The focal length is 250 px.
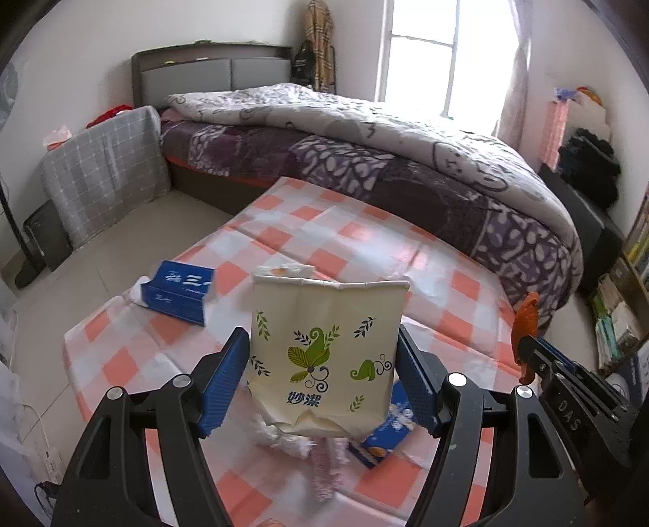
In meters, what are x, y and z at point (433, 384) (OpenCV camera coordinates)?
(0.040, 0.040, 0.075)

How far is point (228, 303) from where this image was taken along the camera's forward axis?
1.113ft

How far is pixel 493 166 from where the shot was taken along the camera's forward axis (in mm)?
494

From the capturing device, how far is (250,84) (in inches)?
61.81

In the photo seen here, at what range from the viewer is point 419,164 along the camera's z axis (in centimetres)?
54.7

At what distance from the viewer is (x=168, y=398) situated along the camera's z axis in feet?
0.201

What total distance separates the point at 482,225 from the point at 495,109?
220.1cm

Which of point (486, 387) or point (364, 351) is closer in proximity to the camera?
point (364, 351)

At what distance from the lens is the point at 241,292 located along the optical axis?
0.357m

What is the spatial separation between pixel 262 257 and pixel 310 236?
9.5 centimetres

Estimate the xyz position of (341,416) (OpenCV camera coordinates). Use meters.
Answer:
(0.010, 0.069, 0.103)

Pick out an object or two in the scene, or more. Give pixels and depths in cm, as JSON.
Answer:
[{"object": "blue snack wrapper", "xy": [385, 435], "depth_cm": 20.6}, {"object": "blue tissue box", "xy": [180, 291], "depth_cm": 30.4}, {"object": "cream paper bag", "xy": [326, 356], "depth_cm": 11.3}]

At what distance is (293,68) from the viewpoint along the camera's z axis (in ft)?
5.934

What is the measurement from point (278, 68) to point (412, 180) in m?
2.074

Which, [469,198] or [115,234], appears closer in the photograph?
[469,198]

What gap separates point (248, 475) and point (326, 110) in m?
0.866

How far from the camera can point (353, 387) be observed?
107 mm
